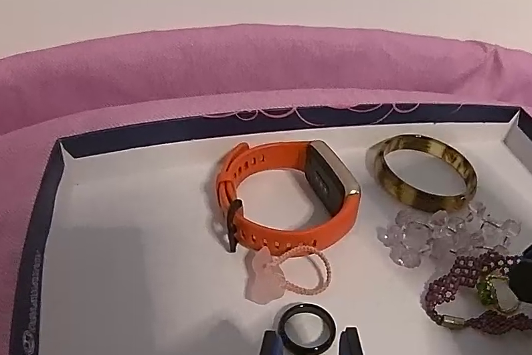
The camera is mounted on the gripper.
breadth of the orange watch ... 63 mm
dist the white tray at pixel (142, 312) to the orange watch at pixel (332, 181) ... 102 mm
